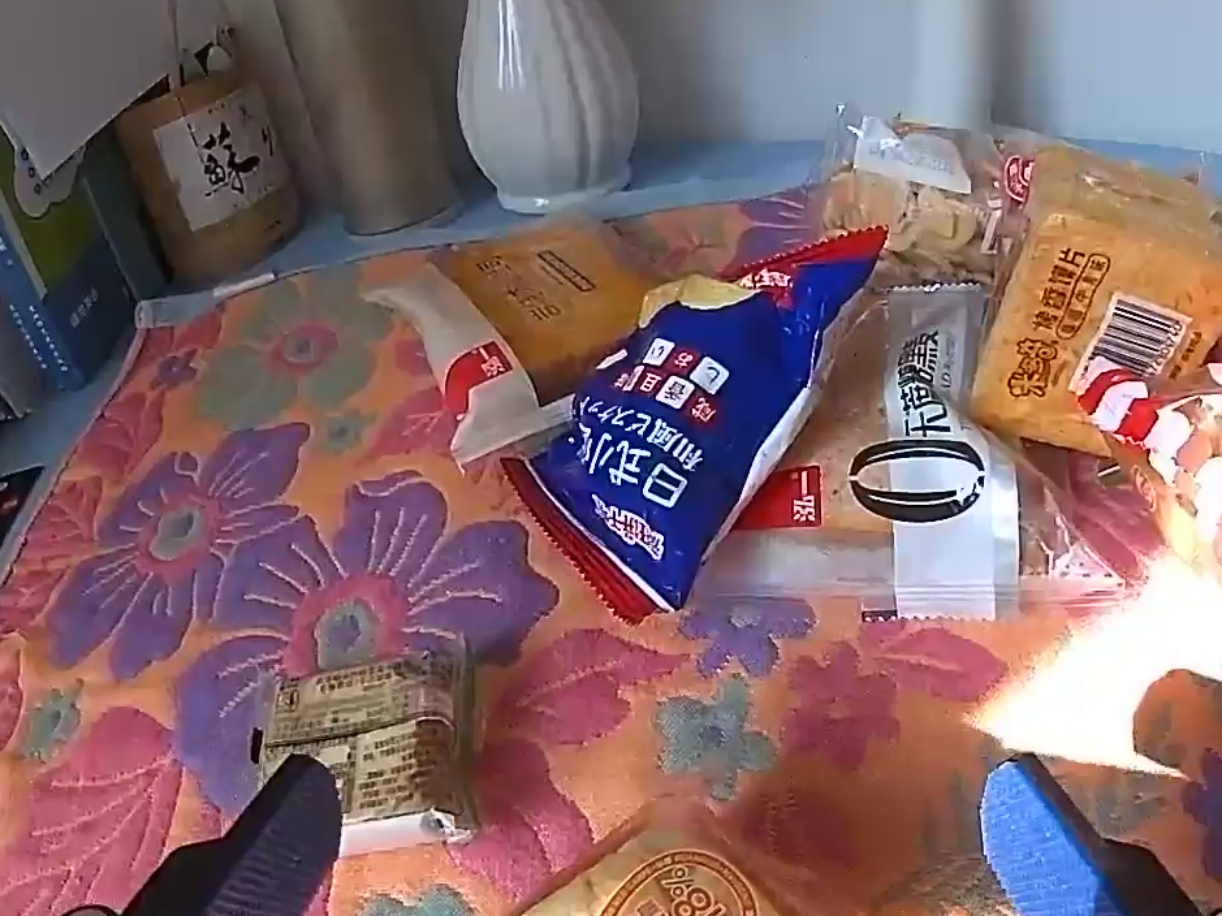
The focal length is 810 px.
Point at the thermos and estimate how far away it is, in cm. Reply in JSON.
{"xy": [358, 70], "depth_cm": 33.9}
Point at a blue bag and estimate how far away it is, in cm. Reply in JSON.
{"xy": [696, 423], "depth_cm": 19.3}
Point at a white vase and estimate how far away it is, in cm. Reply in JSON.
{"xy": [542, 70], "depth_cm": 34.1}
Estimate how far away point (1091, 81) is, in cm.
40.6
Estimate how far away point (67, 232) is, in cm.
33.6
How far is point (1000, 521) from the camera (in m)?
0.18
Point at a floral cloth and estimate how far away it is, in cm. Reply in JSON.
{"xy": [164, 514], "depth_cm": 26.4}
